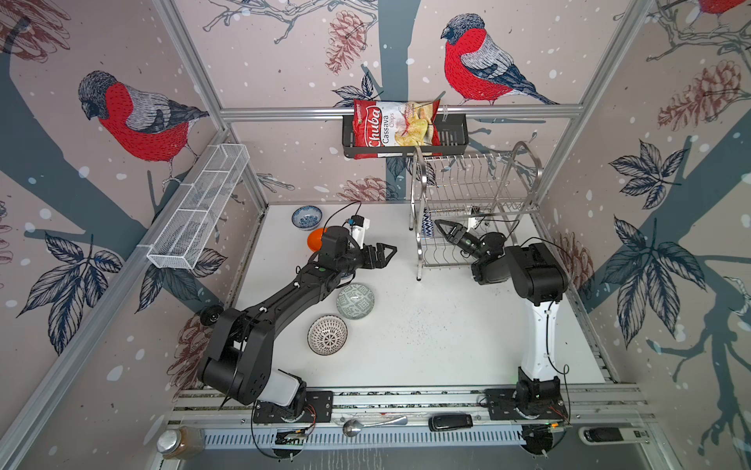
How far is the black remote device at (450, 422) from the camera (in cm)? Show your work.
Physical size ≈ 11.2 cm
Endpoints: (428, 424), (472, 420)
Size in the image = sqrt((472 - 428)^2 + (424 - 420)^2) = 44 px
Focal length ≈ 280 px
Depth = focal length * physical size / size in the image = 280 * 11.2 / 44 = 71.3 cm
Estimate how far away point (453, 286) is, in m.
0.991
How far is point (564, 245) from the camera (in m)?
1.093
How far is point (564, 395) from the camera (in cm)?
76.0
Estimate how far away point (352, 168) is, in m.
1.173
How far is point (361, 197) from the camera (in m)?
1.285
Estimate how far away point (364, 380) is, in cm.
79.4
